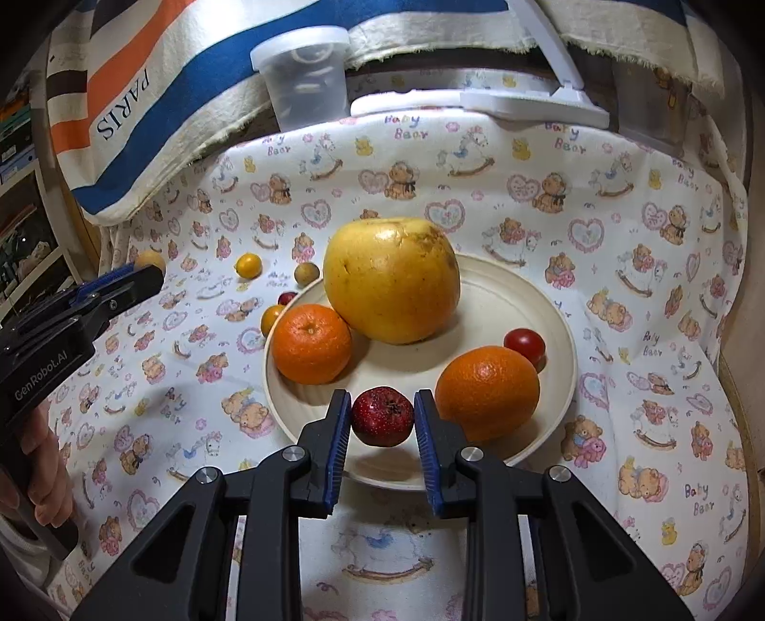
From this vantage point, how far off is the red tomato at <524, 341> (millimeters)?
Maybe 166 millimeters.

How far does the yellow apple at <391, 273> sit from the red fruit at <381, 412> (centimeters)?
Looks like 7.5 centimeters.

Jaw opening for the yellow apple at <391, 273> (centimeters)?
Maybe 8.3 centimeters.

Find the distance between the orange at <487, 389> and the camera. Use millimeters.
The orange at <487, 389> sits about 116 millimeters away.

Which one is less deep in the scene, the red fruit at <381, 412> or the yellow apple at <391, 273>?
The red fruit.

